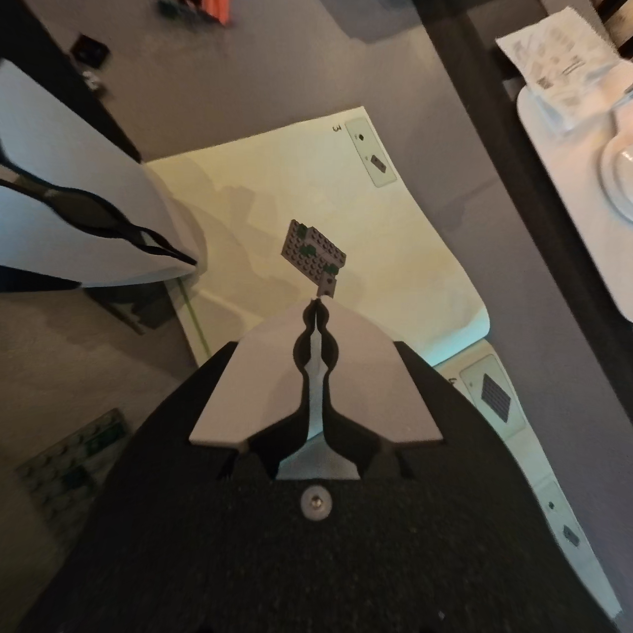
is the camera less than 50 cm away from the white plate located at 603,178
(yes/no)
yes
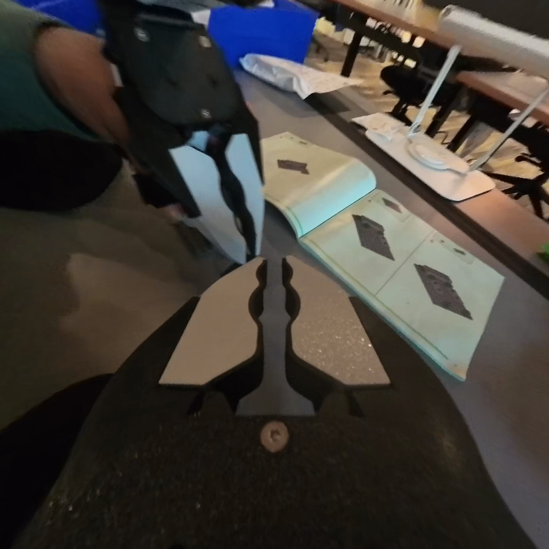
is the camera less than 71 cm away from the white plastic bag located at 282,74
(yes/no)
yes
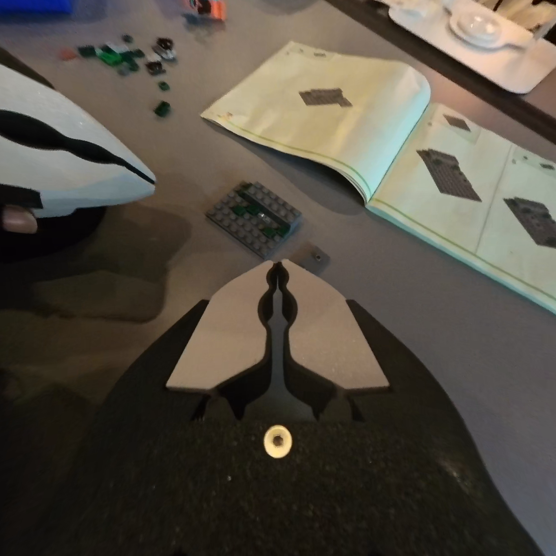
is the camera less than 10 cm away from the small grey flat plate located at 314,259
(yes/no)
no
